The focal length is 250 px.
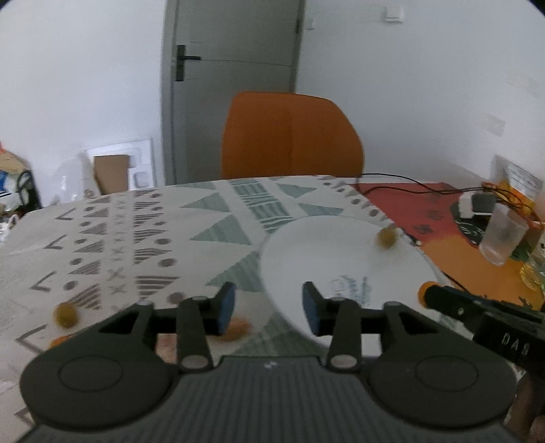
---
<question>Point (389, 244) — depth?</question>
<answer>It's 0.304 meters away.</answer>
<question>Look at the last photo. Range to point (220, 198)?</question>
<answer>The camera is 0.420 meters from point (220, 198).</answer>
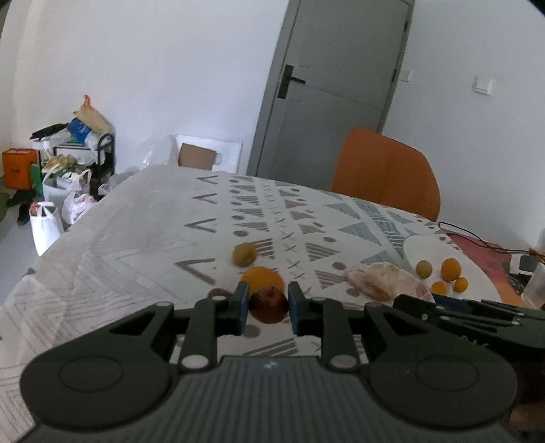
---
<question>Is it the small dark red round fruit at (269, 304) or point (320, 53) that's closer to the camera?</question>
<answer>It looks like the small dark red round fruit at (269, 304) is nearer.</answer>
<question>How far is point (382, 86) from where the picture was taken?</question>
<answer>Looks like 1.497 meters.</answer>
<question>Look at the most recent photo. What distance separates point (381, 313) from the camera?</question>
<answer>0.088 meters from the camera.</answer>
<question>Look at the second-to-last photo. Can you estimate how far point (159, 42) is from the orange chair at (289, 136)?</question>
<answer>~1.132 meters</answer>
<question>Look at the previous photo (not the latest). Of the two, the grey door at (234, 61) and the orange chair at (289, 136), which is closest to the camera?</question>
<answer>The orange chair is nearer.</answer>
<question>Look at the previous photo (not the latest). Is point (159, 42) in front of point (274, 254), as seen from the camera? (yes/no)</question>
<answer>No.</answer>
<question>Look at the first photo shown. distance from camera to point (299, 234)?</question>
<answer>0.309 meters or so.</answer>
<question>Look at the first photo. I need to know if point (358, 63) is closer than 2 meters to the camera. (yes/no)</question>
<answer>Yes.</answer>
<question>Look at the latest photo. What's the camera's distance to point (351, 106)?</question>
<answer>About 1.569 meters.</answer>
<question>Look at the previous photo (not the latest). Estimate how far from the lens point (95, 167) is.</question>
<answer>It's 1.299 meters away.</answer>
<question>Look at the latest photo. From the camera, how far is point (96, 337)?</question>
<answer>About 0.060 meters.</answer>
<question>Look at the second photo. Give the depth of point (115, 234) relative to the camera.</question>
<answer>0.263 meters from the camera.</answer>
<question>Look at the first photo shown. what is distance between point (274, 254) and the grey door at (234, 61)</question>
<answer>approx 1.530 meters</answer>
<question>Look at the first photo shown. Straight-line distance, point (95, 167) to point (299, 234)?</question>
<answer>That's roughly 1.570 meters.</answer>
